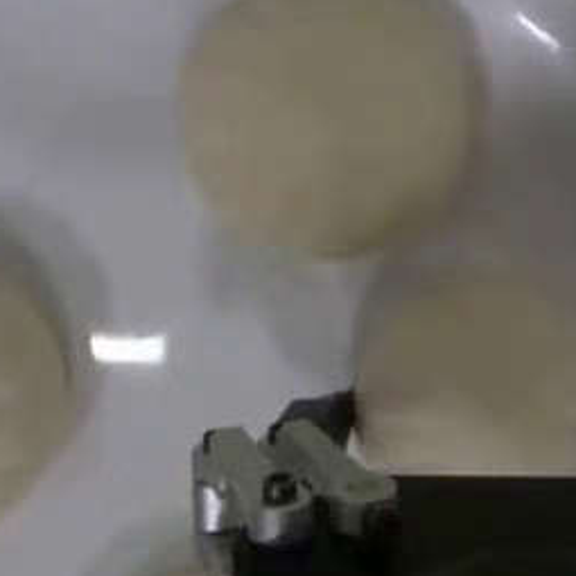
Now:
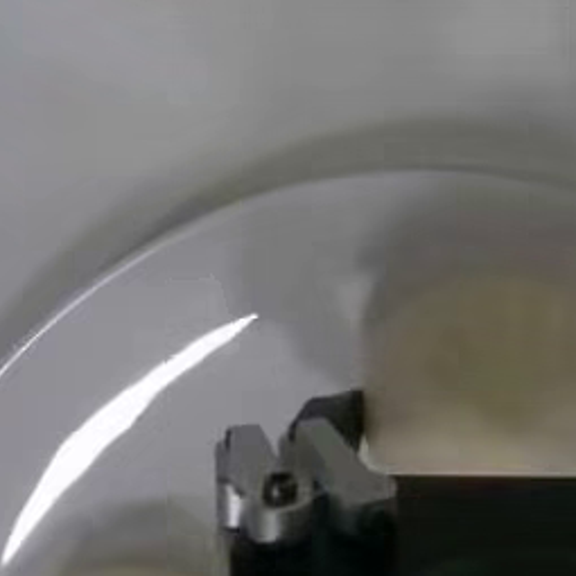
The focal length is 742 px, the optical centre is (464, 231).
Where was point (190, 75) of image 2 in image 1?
out of view
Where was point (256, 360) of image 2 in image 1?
[83, 56]
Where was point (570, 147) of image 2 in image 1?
out of view
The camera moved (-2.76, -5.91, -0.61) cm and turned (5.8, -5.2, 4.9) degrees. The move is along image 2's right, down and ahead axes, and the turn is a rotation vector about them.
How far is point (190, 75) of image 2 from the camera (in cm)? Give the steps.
In image 1: out of view, so can't triangulate
Depth ~ 24.6 cm
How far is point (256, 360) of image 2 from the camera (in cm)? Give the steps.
In image 1: (83, 56)
Lens distortion: small
With the camera's turn undone = (83, 56) rotated by (-5.8, 5.2, -4.9) degrees = (160, 167)
Disparity in y = 167 - 360 = -193 px
Pixels from centre = 167 - 231 = -64 px
Depth = (focal length * move down - pixels from centre * move ahead) / disparity = (742 * (-5.91) - (-64) * (-0.61)) / (-193) = (-4385.22 - 39.04) / (-193) = -4424.26 / (-193) = 22.9 cm
